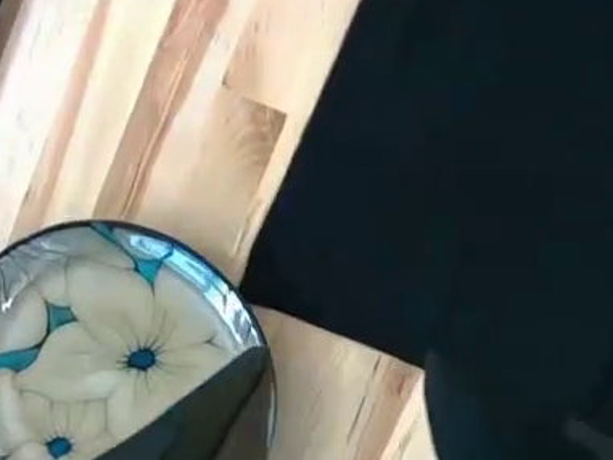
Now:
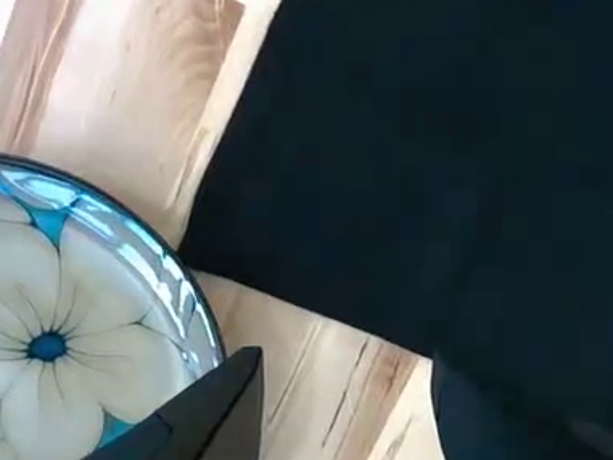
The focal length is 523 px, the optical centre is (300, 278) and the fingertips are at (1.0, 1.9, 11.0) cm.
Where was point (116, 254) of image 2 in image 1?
[195, 291]
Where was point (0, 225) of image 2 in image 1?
[114, 270]
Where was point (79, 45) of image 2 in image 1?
[173, 143]
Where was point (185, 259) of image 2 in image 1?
[245, 295]
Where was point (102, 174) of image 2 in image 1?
[186, 233]
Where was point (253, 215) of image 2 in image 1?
[295, 262]
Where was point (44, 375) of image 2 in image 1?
[138, 380]
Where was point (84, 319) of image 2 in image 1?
[169, 339]
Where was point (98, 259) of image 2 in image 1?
[182, 295]
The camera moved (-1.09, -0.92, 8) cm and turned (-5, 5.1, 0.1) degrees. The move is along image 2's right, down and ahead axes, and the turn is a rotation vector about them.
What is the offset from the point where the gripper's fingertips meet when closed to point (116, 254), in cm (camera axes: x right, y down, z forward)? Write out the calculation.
Match in image 1: (195, 291)
Lens distortion: small
Corrected for the turn = (195, 291) rotated by (5, -5.1, -0.1) degrees = (145, 245)
Parallax in x = 145 - 116 = 29 px
Pixels from centre = 145 - 300 = -155 px
Depth = (focal length × move right - pixels from centre × move ahead) / parallax = (523 × (-1.09) - (-155) × 8) / 29 = (-570.07 - (-1240)) / 29 = 669.93 / 29 = 23.1 cm
Right of the camera = (x - centre x) × depth / focal length = (116 - 300) × 23.1 / 523 = -8.1 cm
Down from the camera = (y - centre y) × depth / focal length = (254 - 278) × 23.1 / 523 = -1.1 cm
From the fingertips = (right, down, depth) - fingertips = (-8.1, -1.1, 23.1) - (1.0, 1.9, 11.0) = (-9.1, -3.0, 12.1) cm
Between the fingers? no
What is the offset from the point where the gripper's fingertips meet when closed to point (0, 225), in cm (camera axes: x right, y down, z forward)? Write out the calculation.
Match in image 1: (114, 270)
Lens distortion: small
Corrected for the turn = (114, 270) rotated by (5, -5.1, -0.1) degrees = (58, 223)
Parallax in x = 58 - 0 = 58 px
Pixels from centre = 58 - 300 = -242 px
Depth = (focal length × move right - pixels from centre × move ahead) / parallax = (523 × (-1.09) - (-242) × 8) / 58 = (-570.07 - (-1936)) / 58 = 1365.93 / 58 = 23.6 cm
Right of the camera ≈ -13.7 cm
Down from the camera ≈ -2.4 cm
From the fingertips = (right, down, depth) - fingertips = (-13.7, -2.4, 23.6) - (1.0, 1.9, 11.0) = (-14.7, -4.3, 12.6) cm
Between the fingers? no
